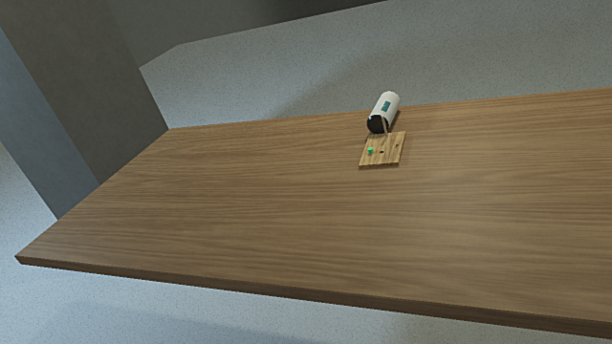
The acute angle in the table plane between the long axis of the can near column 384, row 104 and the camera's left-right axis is 67°.
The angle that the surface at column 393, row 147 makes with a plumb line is 89°.
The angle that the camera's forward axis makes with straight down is 61°.
